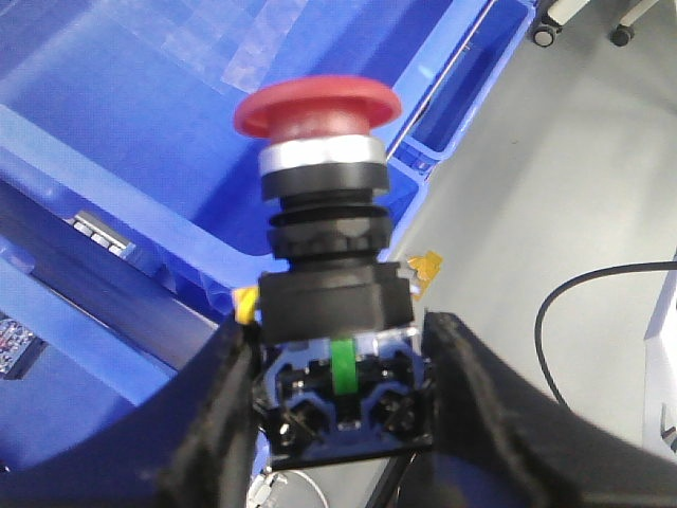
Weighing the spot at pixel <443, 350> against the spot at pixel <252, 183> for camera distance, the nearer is the spot at pixel <443, 350>.
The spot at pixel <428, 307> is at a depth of 47.3 inches.
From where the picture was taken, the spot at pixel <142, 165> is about 15.3 inches away.
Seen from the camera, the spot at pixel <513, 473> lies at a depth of 2.7 inches.
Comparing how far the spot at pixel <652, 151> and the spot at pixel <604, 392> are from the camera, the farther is the spot at pixel <652, 151>.
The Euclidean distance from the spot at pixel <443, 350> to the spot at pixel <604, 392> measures 49.3 inches.
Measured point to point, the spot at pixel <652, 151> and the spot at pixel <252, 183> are 53.7 inches apart.
